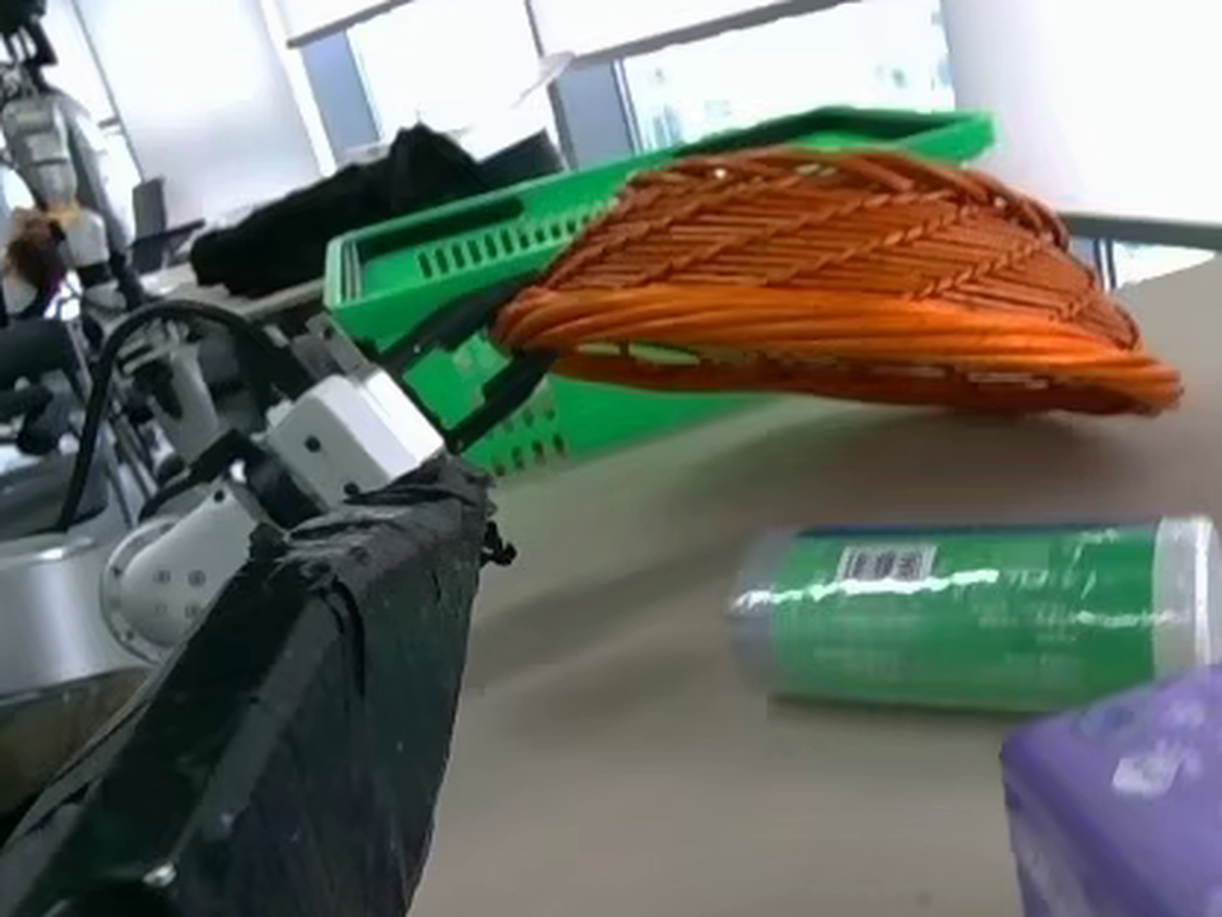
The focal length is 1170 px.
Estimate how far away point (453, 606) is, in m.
0.091
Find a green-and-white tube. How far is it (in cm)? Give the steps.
Position in the image: (938, 618)
Edge pixels: (975, 526), (980, 705)
Size in pixels = √((980 - 975)² + (705 - 526)²) = 179 px
True size ≈ 5.0 cm
Distance = focal length · true size / size in pixels = 1170 · 5.0 / 179 = 32.7 cm
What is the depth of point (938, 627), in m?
0.327
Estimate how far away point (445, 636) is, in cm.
8.8
